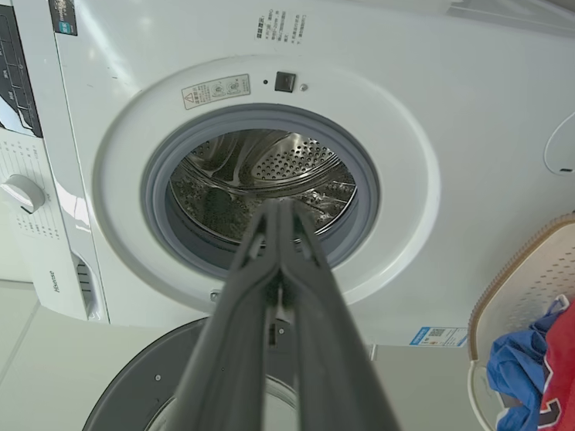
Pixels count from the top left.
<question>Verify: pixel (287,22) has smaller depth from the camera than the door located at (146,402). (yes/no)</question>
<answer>Yes.</answer>
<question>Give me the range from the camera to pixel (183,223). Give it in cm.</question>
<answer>About 61.4 centimetres.</answer>
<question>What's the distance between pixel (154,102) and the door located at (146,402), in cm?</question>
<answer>About 44.0 centimetres.</answer>
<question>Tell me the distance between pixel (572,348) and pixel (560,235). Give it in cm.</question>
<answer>About 13.4 centimetres.</answer>
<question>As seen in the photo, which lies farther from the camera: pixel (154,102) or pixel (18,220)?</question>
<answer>Pixel (18,220).</answer>
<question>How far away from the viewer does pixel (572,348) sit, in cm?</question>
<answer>About 46.7 centimetres.</answer>
